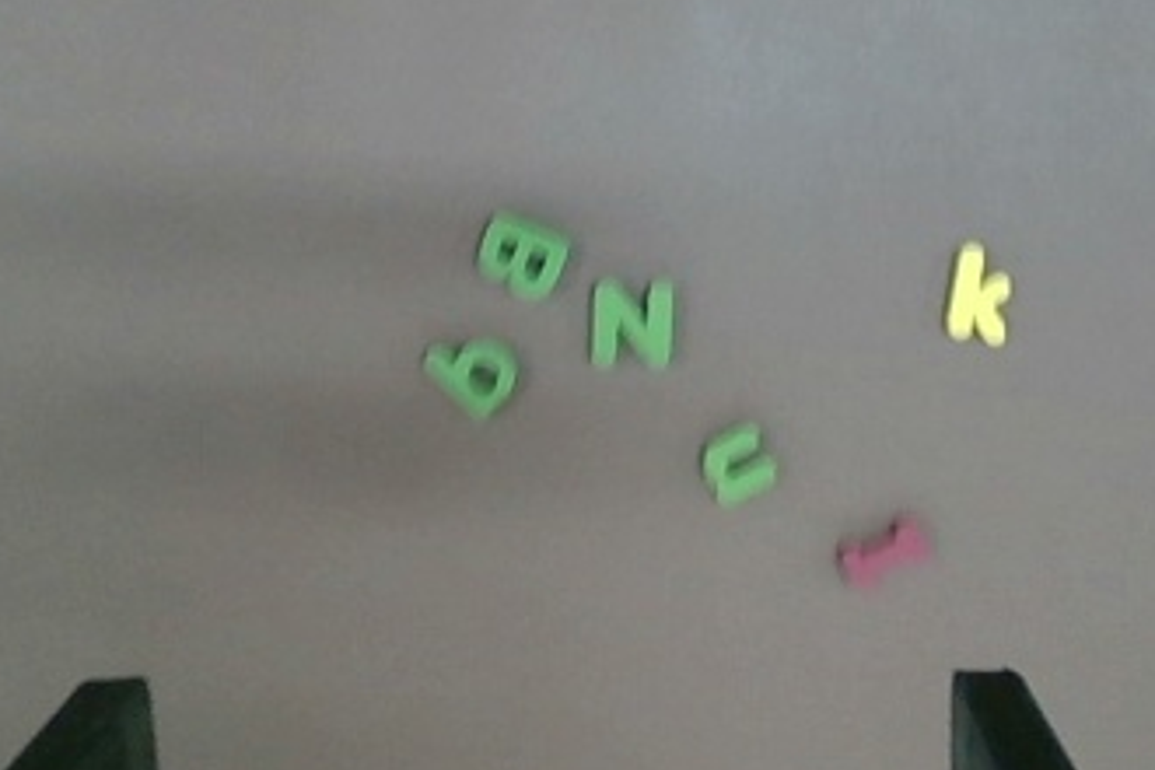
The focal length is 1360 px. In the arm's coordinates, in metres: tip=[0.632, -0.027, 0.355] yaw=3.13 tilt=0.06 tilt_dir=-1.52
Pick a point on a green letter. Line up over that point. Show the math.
Green letter: at (617, 320)
Spot straight below the gripper: (611, 311)
Offset right in the image ~ 0.002 m
Offset up in the image ~ -0.003 m
Image right, in the arm's axes = (cos(yaw), sin(yaw)) = (cos(3.13), sin(3.13)) = (-1.000, 0.012)
Image up, in the arm's axes = (-sin(yaw), cos(yaw)) = (-0.012, -1.000)
Move = offset right * image right + offset up * image up = 0.002 * (-1.000, 0.012) + (-0.003) * (-0.012, -1.000) = (-0.002, 0.003) m
Target = tip + move = (0.632, -0.027) + (-0.002, 0.003) = (0.630, -0.024) m
Distance to move = sqrt((-0.002)**2 + 0.003**2) = 0.004 m
Lined up already (within 0.02 m)? 0.004 < 0.02, so yes
